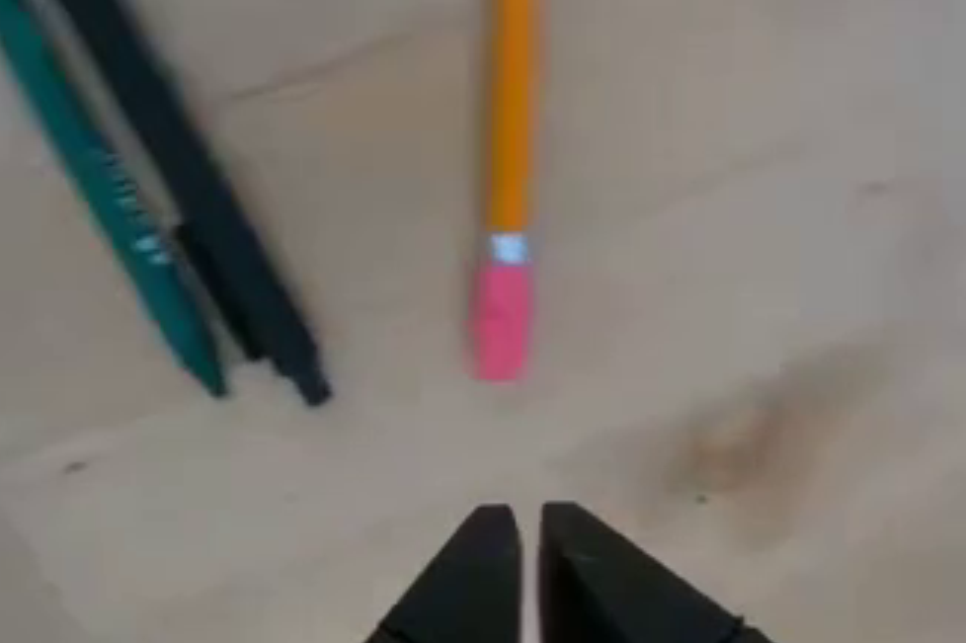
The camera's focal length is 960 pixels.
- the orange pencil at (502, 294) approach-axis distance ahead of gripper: 84 mm
